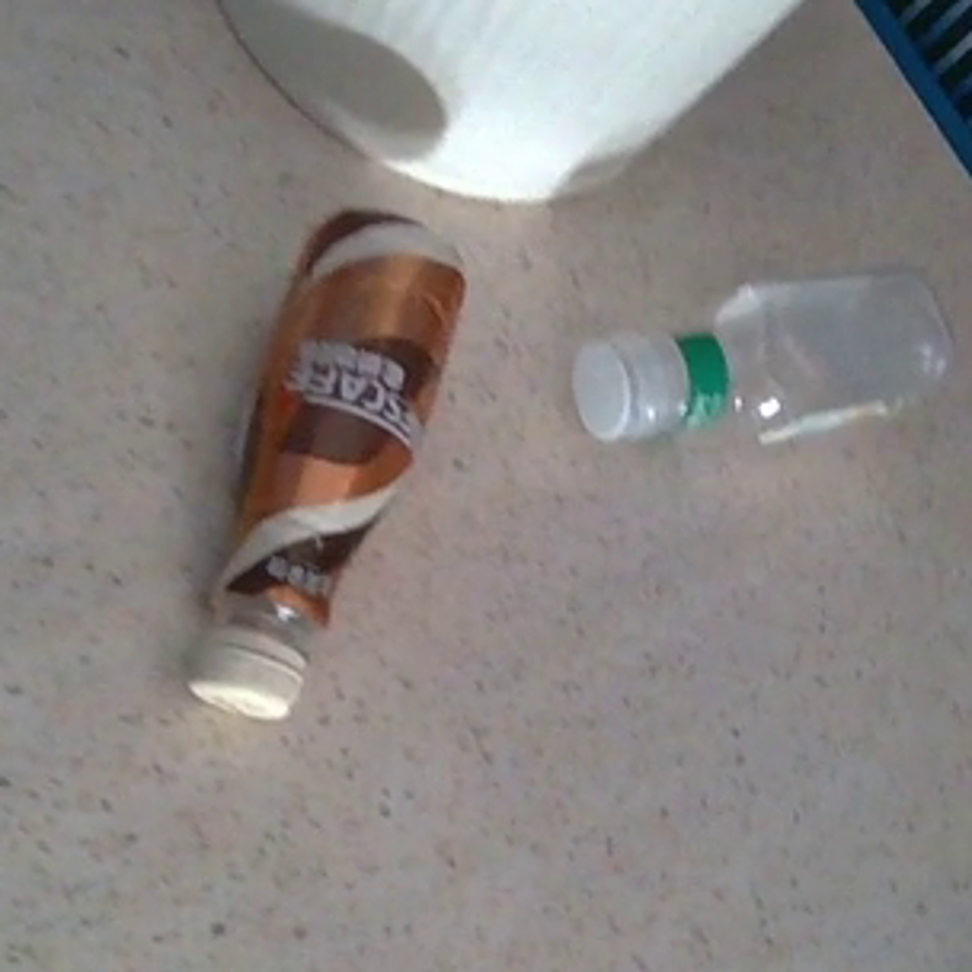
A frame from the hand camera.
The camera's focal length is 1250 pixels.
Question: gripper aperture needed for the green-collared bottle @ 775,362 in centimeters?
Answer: My estimate is 6.2 cm.

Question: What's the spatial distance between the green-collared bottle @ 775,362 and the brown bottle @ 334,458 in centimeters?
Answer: Approximately 18.9 cm.

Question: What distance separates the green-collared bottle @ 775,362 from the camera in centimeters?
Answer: Roughly 48.0 cm from the viewpoint.

